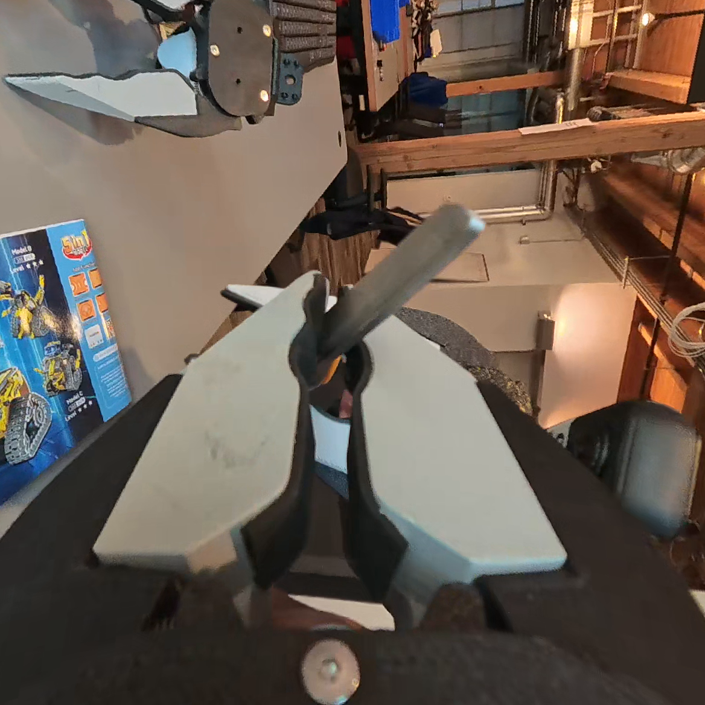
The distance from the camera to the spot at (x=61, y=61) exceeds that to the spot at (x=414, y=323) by 51 mm.
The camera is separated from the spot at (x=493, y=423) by 86 mm.
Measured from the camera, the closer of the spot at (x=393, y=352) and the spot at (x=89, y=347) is the spot at (x=393, y=352).
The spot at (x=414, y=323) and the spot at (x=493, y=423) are 150 mm apart.
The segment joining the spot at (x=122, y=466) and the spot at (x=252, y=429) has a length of 21 mm.
